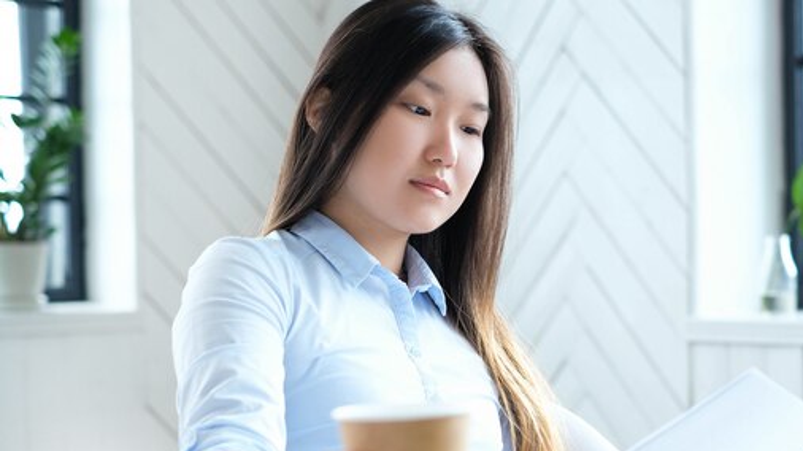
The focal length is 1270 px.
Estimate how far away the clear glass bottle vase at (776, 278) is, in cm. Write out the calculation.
Opposite edges: (779, 234), (778, 313)
Actual size: about 16.2 cm
Apparent size = sqrt((779 - 778)^2 + (313 - 234)^2) = 79 px
Distance = focal length * actual size / apparent size = 1270 * 16.2 / 79 = 260.4 cm
